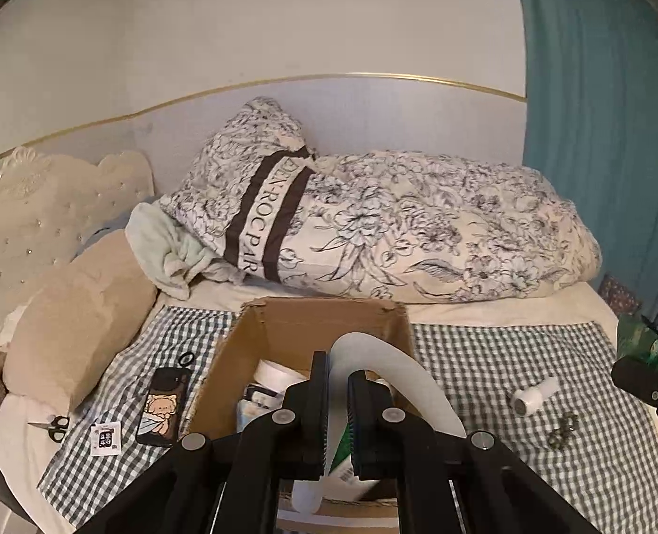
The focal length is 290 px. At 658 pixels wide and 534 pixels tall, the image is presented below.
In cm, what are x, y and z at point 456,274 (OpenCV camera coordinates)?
(27.5, 1.4, 58.7)

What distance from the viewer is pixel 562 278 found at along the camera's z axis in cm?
59.2

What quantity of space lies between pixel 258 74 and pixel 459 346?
135.6 cm

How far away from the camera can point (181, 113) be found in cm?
125.3

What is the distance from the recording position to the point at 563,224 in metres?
0.64

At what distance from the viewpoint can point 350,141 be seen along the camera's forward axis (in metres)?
1.21

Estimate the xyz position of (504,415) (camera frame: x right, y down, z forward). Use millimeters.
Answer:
(281, 232, 357)

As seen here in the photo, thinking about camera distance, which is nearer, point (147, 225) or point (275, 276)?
point (275, 276)

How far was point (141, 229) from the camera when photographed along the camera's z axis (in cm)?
66.6

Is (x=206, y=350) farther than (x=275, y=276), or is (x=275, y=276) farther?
(x=275, y=276)

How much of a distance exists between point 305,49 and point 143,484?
1.43m

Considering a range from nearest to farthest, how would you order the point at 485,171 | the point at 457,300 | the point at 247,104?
the point at 457,300 → the point at 485,171 → the point at 247,104

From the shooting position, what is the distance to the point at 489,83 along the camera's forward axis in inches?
37.13

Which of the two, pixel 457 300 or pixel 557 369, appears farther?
pixel 457 300

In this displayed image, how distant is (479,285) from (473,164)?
17.92 inches

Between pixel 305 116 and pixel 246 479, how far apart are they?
1350 mm

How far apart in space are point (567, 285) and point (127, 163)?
1981mm

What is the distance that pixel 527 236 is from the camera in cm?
62.3

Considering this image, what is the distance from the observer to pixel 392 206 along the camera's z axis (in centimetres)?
64.6

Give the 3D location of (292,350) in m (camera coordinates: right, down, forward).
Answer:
(-0.058, 0.133, 0.451)

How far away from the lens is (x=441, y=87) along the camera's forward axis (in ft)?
3.31

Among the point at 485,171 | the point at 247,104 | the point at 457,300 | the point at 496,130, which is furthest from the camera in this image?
the point at 496,130

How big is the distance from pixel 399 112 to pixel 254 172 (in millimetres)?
797
